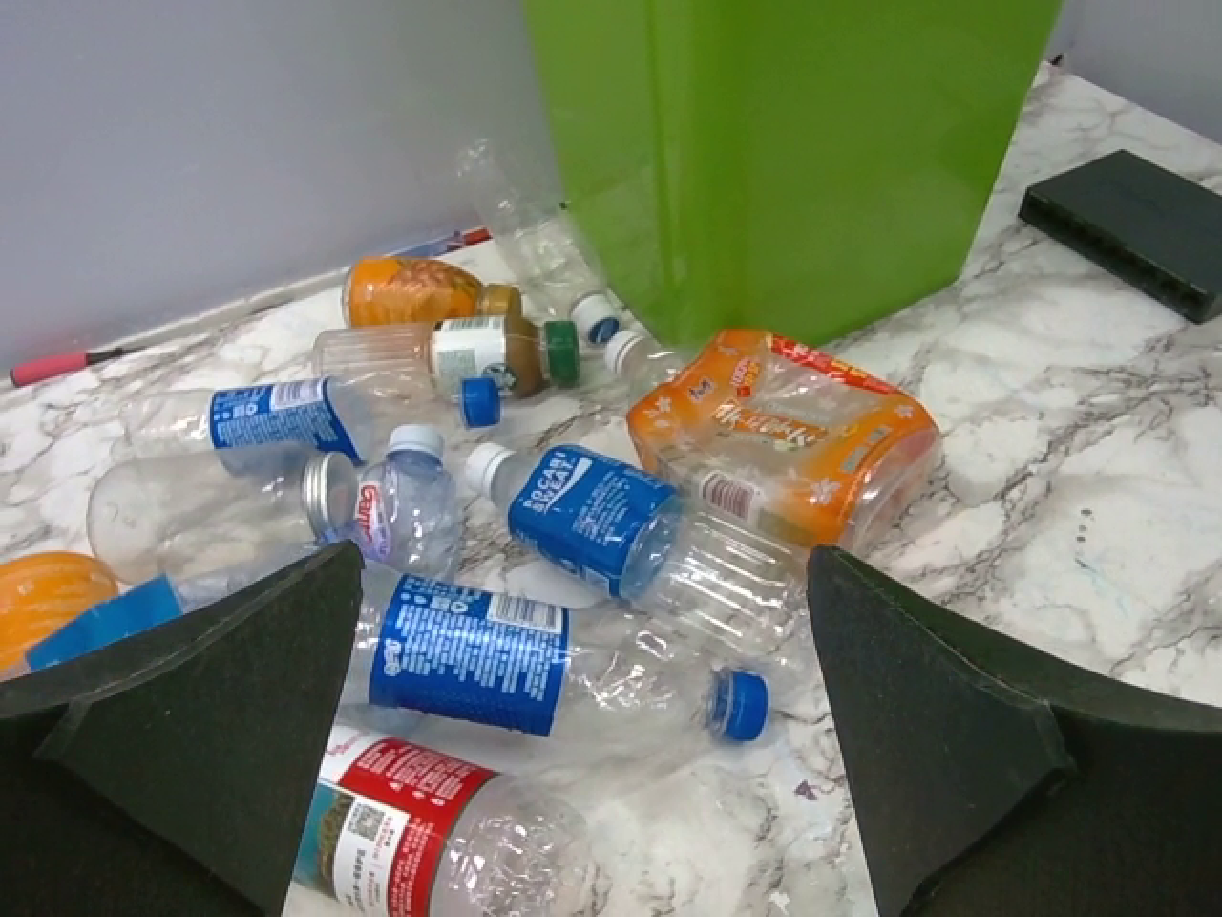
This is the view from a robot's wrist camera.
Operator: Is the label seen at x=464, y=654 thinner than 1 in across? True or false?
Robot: false
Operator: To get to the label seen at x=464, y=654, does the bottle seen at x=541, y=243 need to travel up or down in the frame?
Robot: down
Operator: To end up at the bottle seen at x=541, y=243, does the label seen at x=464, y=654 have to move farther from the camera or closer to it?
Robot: farther
